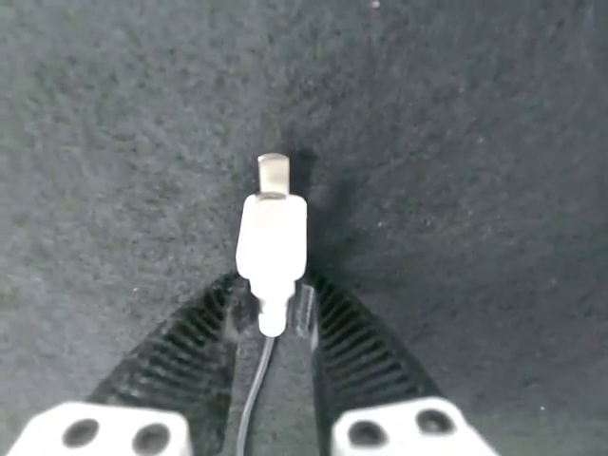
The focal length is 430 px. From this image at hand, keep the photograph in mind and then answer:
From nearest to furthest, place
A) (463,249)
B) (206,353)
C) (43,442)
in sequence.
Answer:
(43,442), (206,353), (463,249)

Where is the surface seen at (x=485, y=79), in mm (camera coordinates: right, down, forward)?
(45, -35, 104)

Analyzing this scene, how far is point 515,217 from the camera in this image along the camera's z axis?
0.398 feet

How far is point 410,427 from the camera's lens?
0.248 ft

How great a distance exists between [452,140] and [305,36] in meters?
0.045

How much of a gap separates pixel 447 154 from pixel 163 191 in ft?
0.263

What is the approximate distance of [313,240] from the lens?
0.441ft

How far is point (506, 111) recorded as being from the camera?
10.7cm

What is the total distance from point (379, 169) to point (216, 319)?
5.9 centimetres

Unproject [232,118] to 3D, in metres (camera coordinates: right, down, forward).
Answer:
(-0.017, -0.028, 0.114)

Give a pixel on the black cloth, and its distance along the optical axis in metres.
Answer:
(475, 142), 0.112 metres

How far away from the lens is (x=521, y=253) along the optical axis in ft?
0.418

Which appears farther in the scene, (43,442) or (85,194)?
(85,194)

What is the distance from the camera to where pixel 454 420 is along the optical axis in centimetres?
7.7

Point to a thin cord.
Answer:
[249,409]

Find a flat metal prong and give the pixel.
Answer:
(273,173)

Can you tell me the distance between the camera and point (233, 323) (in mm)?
109

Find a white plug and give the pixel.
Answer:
(271, 238)

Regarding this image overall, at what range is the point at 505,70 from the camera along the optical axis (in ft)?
0.336

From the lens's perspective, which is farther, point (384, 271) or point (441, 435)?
point (384, 271)

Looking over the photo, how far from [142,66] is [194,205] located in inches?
1.58
